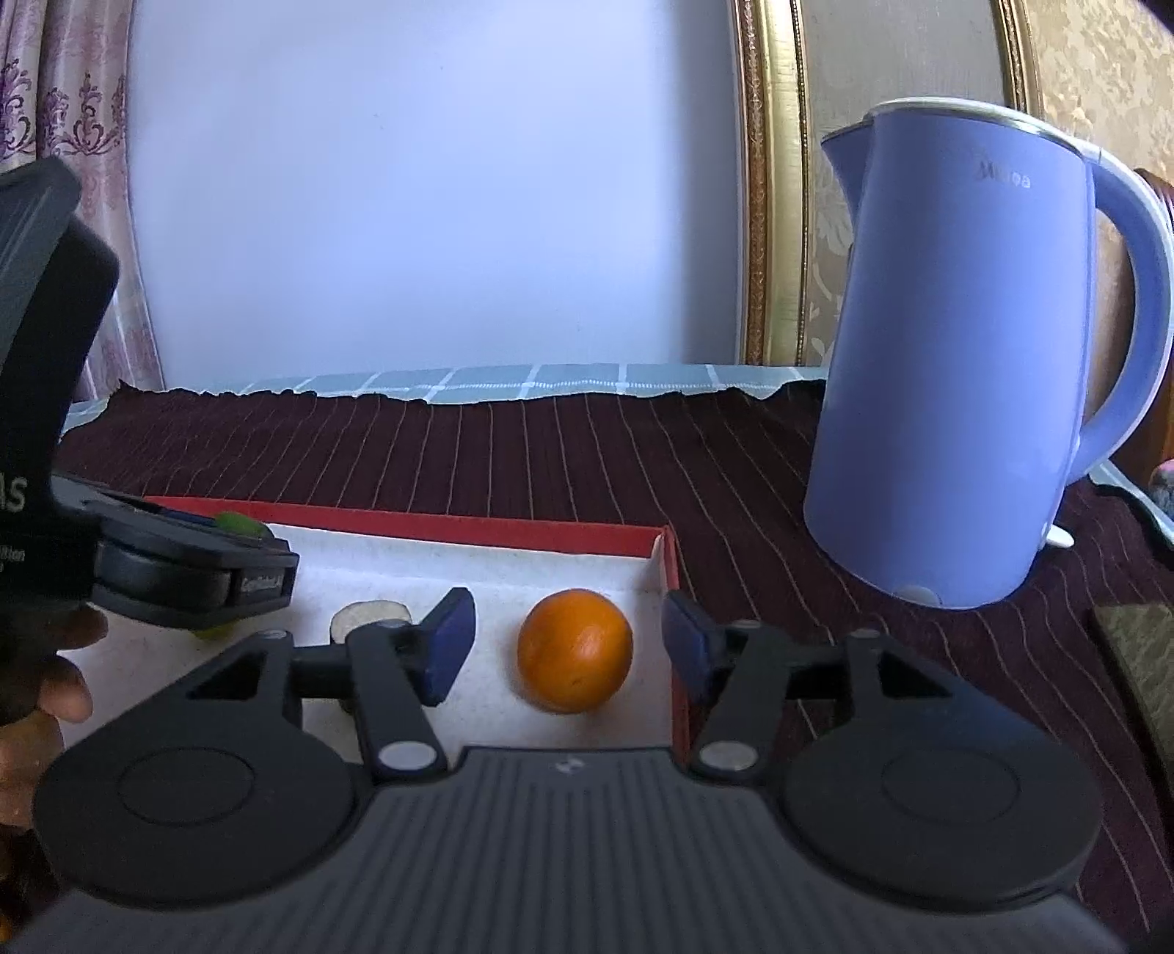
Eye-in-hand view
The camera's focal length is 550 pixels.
(1) The blue kettle is the goal: which vertical direction on screen gets the orange near 572,641 there?
[A] down
[B] up
Solution: [B] up
(2) Which way must the blue kettle move to reach the orange near 572,641, left or right?
[A] left
[B] right
Solution: [A] left
(3) Is the orange near 572,641 less than 6 centimeters in width?
[A] No
[B] Yes
Solution: [B] Yes
